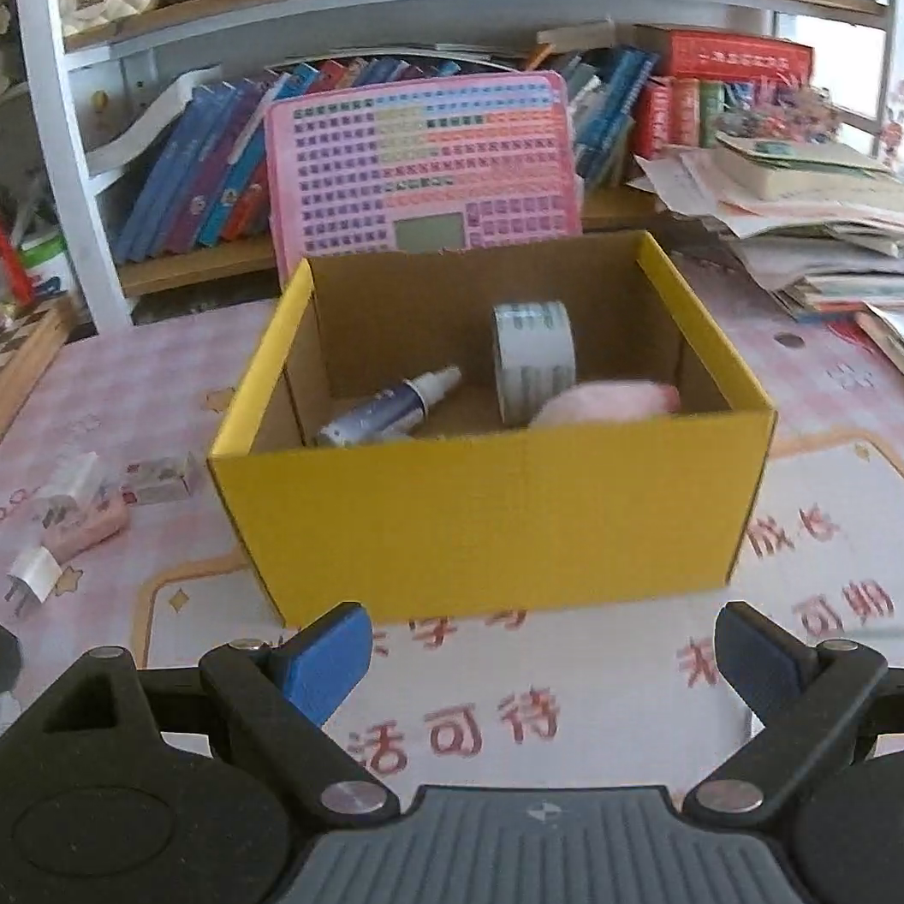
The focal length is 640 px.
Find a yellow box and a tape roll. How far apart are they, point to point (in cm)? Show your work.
Yellow box: at (494, 490), depth ≈ 27.0 cm
Tape roll: at (534, 357), depth ≈ 38.5 cm
Gap in the image plane ≈ 7.6 cm
Depth gap = 38.5 - 27.0 = 11.5 cm
Distance = √(gap in the image plane² + depth gap²) = √(7.6² + 11.5²) = 13.8 cm
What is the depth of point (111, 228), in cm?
57.8
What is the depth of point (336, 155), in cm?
57.6
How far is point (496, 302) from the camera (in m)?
0.43
